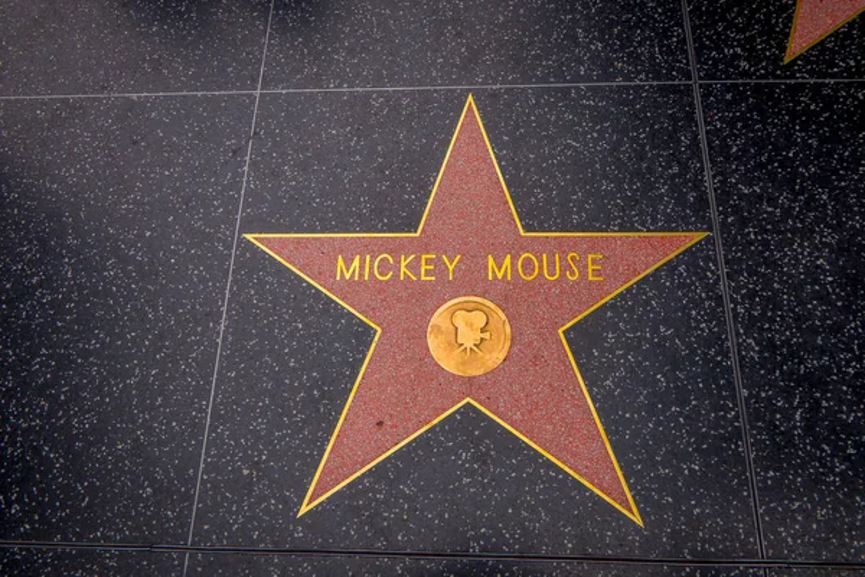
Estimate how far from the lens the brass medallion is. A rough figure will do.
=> About 1.3 metres.
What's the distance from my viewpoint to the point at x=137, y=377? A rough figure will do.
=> About 1.3 metres.
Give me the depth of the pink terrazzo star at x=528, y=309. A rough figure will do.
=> About 1.3 metres.
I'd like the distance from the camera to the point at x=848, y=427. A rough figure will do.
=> About 1.2 metres.
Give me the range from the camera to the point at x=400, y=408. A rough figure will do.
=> About 1.2 metres.
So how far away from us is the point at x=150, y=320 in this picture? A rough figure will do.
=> About 1.3 metres.
